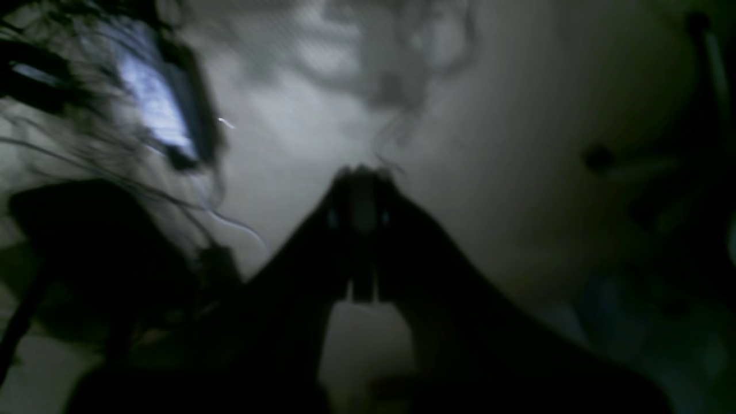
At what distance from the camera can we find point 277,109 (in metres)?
0.167

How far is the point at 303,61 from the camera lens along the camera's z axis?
0.157m

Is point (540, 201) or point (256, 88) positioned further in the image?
point (540, 201)

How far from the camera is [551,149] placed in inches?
7.86

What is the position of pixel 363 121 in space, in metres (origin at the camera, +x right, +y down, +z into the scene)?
(-0.003, -0.048, 0.176)

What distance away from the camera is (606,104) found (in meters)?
0.188

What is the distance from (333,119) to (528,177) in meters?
0.133

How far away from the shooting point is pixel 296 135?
17.6 centimetres

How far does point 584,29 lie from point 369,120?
0.122 metres

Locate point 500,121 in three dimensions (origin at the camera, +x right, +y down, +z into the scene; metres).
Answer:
(0.078, -0.051, 0.185)

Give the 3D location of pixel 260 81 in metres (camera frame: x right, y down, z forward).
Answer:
(-0.055, -0.064, 0.159)

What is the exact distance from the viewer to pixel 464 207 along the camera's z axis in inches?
8.49

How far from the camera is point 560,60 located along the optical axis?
170mm

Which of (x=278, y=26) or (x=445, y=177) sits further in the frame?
(x=445, y=177)

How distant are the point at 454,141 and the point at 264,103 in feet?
0.360

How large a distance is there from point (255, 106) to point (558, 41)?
16.3 centimetres

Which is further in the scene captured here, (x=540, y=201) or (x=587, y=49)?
(x=540, y=201)

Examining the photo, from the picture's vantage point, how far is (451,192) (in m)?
0.208

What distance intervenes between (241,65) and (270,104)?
2.2 centimetres

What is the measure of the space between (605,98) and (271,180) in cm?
20.4

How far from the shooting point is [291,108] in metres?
0.168
